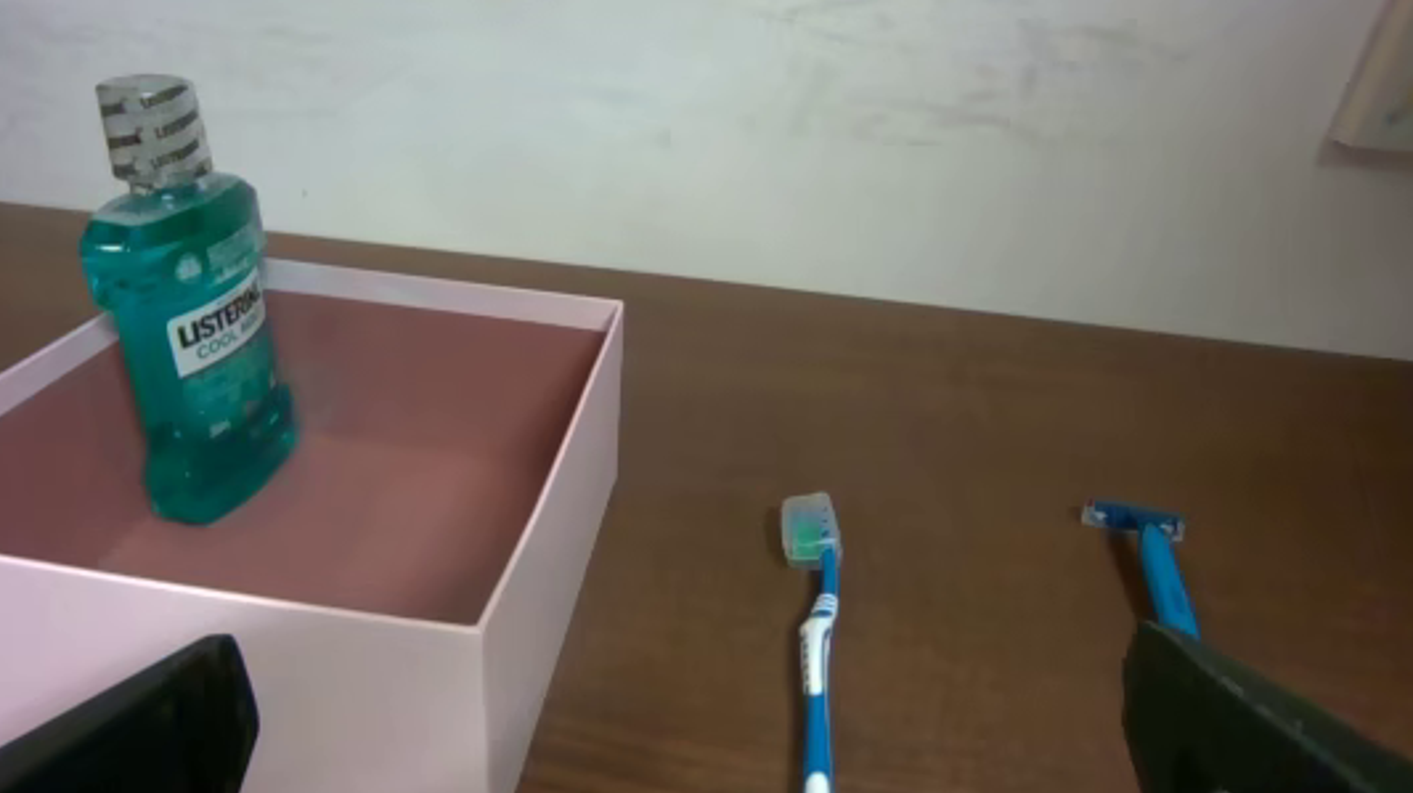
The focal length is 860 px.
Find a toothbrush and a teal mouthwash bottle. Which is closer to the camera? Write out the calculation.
Toothbrush: at (809, 513), depth ≈ 37.4 cm
Teal mouthwash bottle: at (173, 240), depth ≈ 30.6 cm
Depths: 30.6 < 37.4
Closer to the camera: teal mouthwash bottle
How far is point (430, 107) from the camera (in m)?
0.60
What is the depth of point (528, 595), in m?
0.25
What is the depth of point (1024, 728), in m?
0.30
